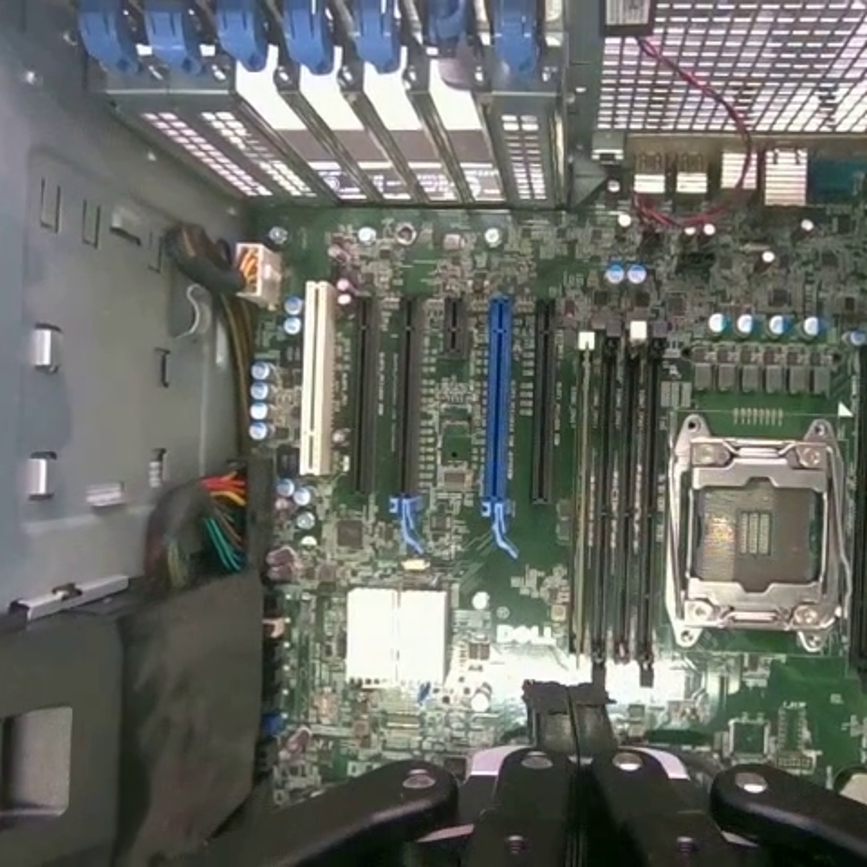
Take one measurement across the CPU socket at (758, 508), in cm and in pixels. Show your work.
True span: about 8.3 cm
Edges: (755, 627), (761, 440)
Apparent span = sqrt((761 - 755)^2 + (627 - 440)^2) = 187 px
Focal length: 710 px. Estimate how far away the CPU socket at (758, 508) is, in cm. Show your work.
Distance from the camera = focal length * true span / apparent span = 710 * 8.3 / 187 = 31.5 cm
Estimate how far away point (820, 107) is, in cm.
25.9
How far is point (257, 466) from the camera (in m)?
0.313
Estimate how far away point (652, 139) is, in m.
0.290
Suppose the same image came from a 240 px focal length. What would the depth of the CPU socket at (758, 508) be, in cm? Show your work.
Distance from the camera = focal length * true span / apparent span = 240 * 8.3 / 187 = 10.7 cm
